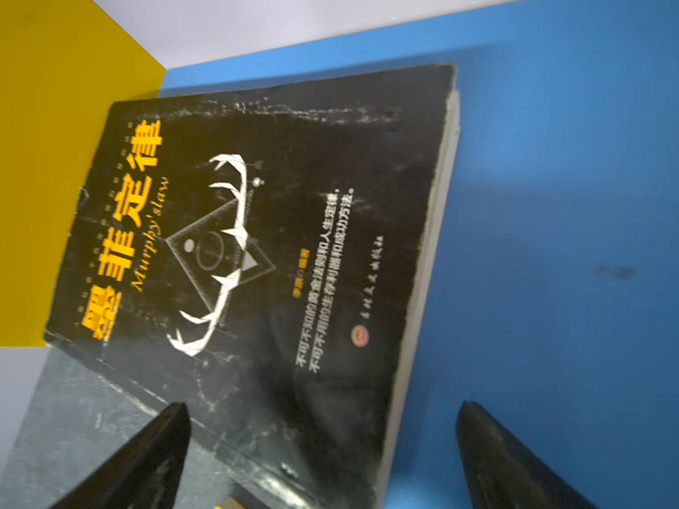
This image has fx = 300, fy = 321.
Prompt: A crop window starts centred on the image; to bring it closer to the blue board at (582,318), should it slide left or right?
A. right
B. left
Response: A

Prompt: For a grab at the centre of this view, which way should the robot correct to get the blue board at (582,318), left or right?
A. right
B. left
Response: A

